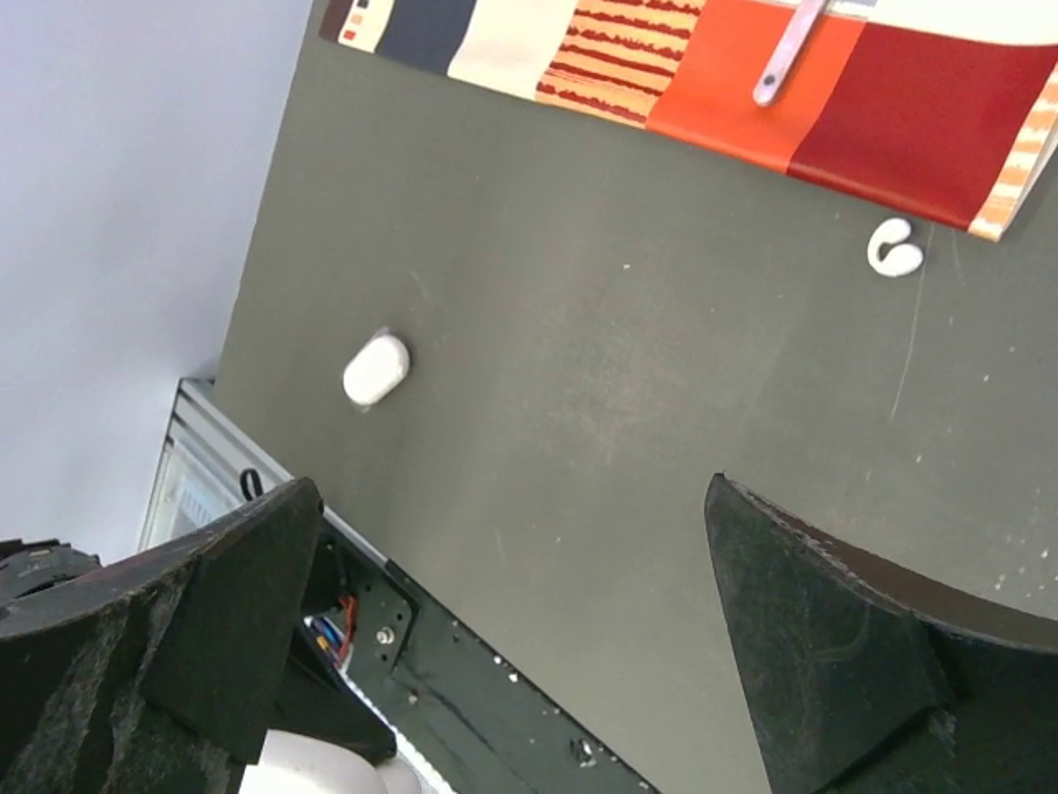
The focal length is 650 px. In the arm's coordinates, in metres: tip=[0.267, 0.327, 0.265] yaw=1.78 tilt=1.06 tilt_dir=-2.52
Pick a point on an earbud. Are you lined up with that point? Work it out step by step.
Earbud: at (901, 260)
Spot straight below the gripper: (777, 460)
Offset right in the picture ≈ 0.063 m
Offset up in the picture ≈ 0.100 m
Picture right, in the arm's axes = (cos(yaw), sin(yaw)) = (cos(1.78), sin(1.78)) = (-0.208, 0.978)
Picture up, in the arm's axes = (-sin(yaw), cos(yaw)) = (-0.978, -0.208)
Move = offset right × picture right + offset up × picture up = 0.063 × (-0.208, 0.978) + 0.100 × (-0.978, -0.208) = (-0.111, 0.041) m
Target = tip + move = (0.267, 0.327) + (-0.111, 0.041) = (0.156, 0.368) m
Distance to move = √((-0.111)² + 0.041²) = 0.118 m
Lined up (within 0.02 m)? 0.118 ≥ 0.02, so no
